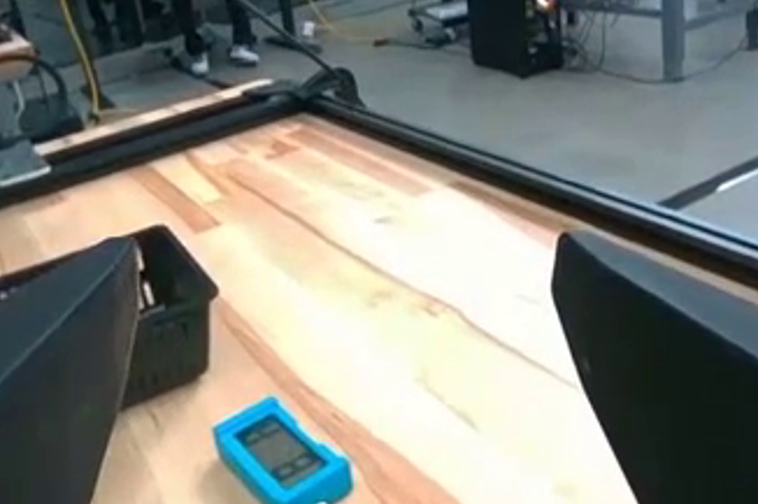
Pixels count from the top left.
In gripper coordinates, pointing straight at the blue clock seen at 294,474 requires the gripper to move down.
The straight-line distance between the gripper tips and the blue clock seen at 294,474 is 0.24 m.
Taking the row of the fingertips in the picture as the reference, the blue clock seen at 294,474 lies below it.
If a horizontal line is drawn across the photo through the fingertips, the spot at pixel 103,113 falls above it.
